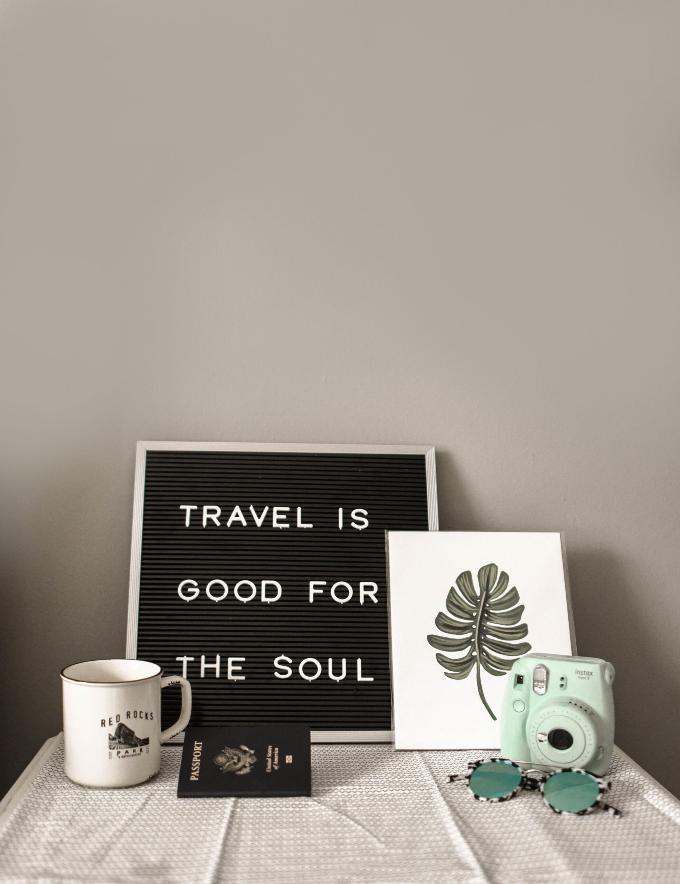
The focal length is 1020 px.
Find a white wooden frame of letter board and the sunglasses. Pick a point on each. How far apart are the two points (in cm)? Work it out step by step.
White wooden frame of letter board: at (269, 450), depth: about 110.7 cm
Sunglasses: at (551, 785), depth: about 89.5 cm
Difference across the image: about 39.1 cm
Depth difference = 110.7 - 89.5 = 21.2 cm
Distance = sqrt(difference across the image^2 + depth difference^2) = sqrt(39.1^2 + 21.2^2) = 44.5 cm
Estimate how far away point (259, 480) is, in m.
1.098
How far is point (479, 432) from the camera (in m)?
1.149
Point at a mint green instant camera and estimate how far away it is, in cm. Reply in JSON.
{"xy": [559, 712], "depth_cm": 92.6}
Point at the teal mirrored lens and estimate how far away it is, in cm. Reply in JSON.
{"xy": [571, 791], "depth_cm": 88.5}
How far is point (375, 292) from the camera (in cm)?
114.2
